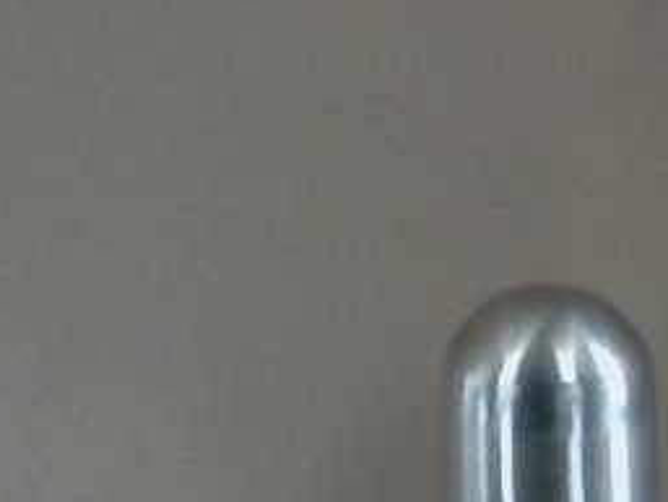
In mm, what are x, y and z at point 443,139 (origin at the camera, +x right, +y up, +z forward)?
(16, 17, 182)

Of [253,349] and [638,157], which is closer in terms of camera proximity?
[638,157]

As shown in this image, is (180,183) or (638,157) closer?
(638,157)

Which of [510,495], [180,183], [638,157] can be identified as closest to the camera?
[510,495]

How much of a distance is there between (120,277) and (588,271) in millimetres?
75

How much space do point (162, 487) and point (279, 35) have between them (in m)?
0.078

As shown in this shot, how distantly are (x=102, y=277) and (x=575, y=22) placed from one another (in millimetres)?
87

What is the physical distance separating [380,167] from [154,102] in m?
0.038

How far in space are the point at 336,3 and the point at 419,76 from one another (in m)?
0.017

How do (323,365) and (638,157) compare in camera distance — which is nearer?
(638,157)

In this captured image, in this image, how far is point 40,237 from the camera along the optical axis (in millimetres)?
204

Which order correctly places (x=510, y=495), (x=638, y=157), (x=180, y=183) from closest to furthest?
(x=510, y=495) → (x=638, y=157) → (x=180, y=183)

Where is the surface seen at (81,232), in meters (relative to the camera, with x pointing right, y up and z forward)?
(-0.040, 0.003, 0.202)

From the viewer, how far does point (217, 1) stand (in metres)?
0.186

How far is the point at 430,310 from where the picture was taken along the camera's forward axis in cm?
18.9

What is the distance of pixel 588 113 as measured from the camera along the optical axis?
175 millimetres

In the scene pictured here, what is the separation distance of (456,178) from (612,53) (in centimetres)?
3.0

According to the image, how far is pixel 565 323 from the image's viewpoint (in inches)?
6.32

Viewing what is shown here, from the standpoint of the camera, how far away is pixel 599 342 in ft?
0.522

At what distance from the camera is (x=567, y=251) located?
0.595 feet

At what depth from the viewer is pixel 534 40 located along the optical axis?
17.5 centimetres

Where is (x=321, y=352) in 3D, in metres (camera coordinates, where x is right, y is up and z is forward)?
(-0.002, -0.016, 0.196)

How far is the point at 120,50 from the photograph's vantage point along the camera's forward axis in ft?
0.632
